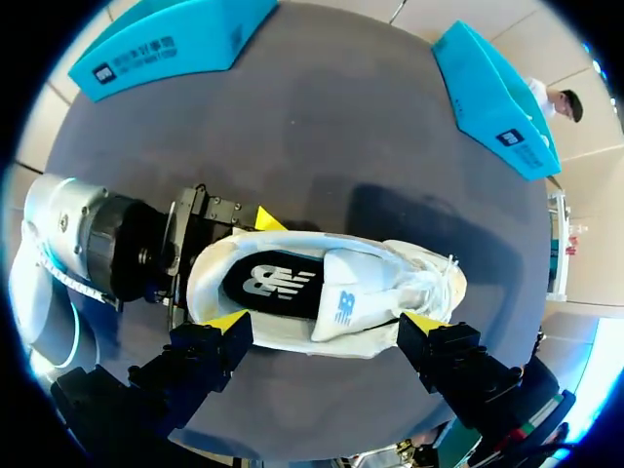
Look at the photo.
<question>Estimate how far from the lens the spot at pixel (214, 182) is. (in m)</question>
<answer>It's 0.200m away.</answer>
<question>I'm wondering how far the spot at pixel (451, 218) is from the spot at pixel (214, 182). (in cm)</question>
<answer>roughly 32.9cm</answer>
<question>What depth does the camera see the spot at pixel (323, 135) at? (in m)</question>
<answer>Roughly 0.230m from the viewpoint.</answer>
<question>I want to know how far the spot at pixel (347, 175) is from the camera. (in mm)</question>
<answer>I'd estimate 235mm.</answer>
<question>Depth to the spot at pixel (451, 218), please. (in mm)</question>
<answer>Close to 273mm.</answer>
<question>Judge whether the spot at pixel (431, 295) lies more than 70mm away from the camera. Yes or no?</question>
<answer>yes</answer>
